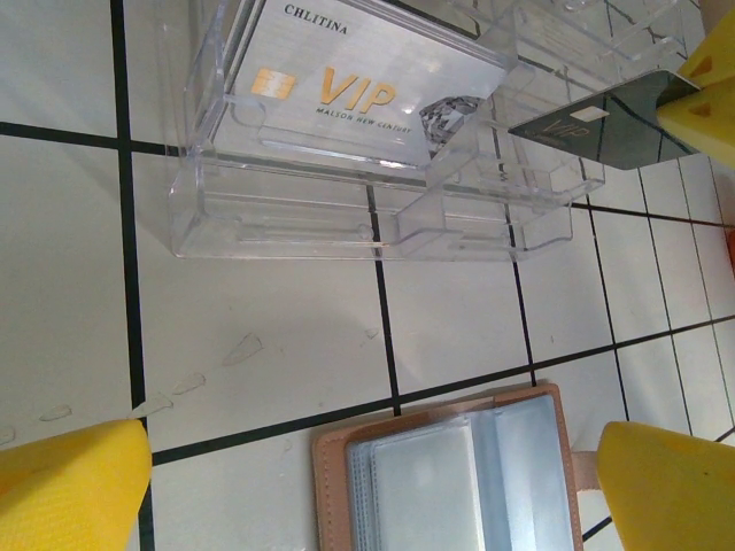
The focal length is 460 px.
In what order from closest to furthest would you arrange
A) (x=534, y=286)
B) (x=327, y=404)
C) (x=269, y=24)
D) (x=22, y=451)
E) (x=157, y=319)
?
(x=22, y=451)
(x=269, y=24)
(x=157, y=319)
(x=327, y=404)
(x=534, y=286)

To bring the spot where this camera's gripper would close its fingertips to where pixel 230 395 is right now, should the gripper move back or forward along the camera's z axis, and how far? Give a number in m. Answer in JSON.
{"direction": "forward", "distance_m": 0.060}

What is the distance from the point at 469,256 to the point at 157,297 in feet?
0.502

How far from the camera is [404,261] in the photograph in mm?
211

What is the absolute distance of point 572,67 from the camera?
345 millimetres

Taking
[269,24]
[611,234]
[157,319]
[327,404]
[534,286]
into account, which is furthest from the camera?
[611,234]

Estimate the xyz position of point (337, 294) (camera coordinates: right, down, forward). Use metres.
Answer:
(-0.012, 0.007, 0.186)

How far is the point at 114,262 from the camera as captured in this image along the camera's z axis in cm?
14.0

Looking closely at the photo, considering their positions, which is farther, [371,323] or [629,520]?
[371,323]

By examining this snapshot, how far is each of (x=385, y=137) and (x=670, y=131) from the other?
0.095 meters

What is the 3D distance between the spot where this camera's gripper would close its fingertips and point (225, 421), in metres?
0.076

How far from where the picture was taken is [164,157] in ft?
0.504

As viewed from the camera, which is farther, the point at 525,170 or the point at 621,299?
the point at 621,299

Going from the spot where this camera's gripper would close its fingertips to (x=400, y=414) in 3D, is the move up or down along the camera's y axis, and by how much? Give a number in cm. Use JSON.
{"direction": "down", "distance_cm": 2.5}

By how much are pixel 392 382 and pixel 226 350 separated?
74 mm

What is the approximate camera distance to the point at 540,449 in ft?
0.764

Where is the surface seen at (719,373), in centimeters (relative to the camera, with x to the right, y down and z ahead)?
(33.1, 8.9, 42.0)

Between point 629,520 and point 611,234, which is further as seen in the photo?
point 611,234

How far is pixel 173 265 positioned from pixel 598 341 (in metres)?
0.271

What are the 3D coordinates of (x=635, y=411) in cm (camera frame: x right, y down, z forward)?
(18.9, 9.3, 31.4)

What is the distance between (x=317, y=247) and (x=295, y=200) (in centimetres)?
2.1

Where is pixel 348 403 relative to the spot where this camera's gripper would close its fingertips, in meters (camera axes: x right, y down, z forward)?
(-0.008, 0.016, 0.087)

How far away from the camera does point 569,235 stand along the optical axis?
30.1 centimetres

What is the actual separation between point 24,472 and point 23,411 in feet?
0.208

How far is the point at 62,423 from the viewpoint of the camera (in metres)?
0.125

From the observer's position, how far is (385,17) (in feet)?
0.388

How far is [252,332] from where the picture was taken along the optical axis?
162mm
